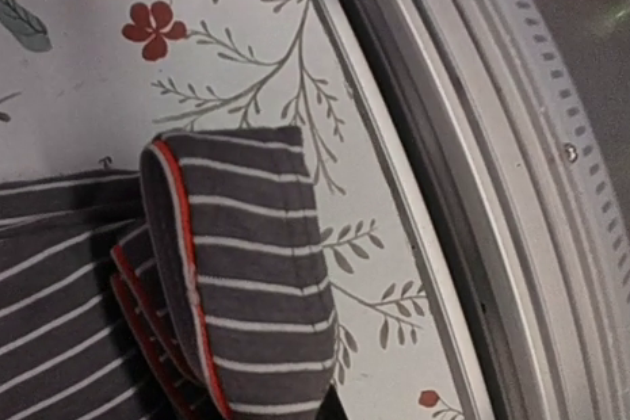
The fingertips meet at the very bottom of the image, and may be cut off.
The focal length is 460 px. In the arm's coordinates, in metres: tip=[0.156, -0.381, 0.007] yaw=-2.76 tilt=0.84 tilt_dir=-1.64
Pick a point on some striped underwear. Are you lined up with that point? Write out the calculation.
Striped underwear: at (111, 336)
Spot straight below the gripper: (258, 392)
Error right in the image ≈ -0.037 m
Error up in the image ≈ 0.014 m
Image right, in the arm's axes = (cos(yaw), sin(yaw)) = (cos(-2.76), sin(-2.76)) = (-0.928, -0.372)
Image up, in the arm's axes = (-sin(yaw), cos(yaw)) = (0.372, -0.928)
Move = error right · image right + error up · image up = -0.037 · (-0.928, -0.372) + 0.014 · (0.372, -0.928) = (0.040, 0.001) m
Goal = tip + move = (0.156, -0.381) + (0.040, 0.001) = (0.196, -0.380) m
Distance to move = √(0.040² + 0.001²) = 0.040 m
Lined up (within 0.02 m)? 0.040 ≥ 0.02, so no
